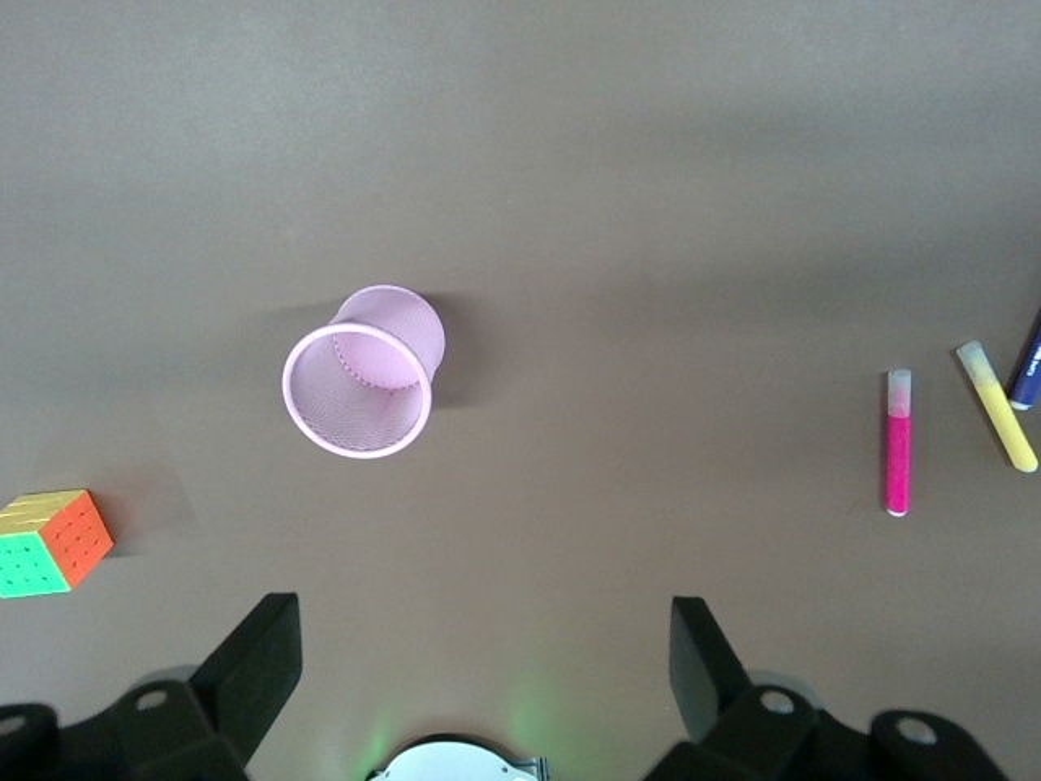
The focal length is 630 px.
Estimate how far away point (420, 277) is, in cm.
44.8
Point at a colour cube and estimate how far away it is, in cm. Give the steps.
Location: (51, 542)
Edges: (50, 491), (58, 593)
Size in pixels = √((58 - 50)² + (593 - 491)²) = 102 px
Actual size ≈ 8.5 cm
Depth = focal length × actual size / size in pixels = 630 × 8.5 / 102 = 52.5 cm
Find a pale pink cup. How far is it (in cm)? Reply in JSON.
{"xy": [400, 327], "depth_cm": 39.3}
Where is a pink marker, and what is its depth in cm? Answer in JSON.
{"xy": [893, 443], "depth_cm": 49.7}
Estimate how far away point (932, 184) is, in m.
0.420
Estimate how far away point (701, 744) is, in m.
0.088
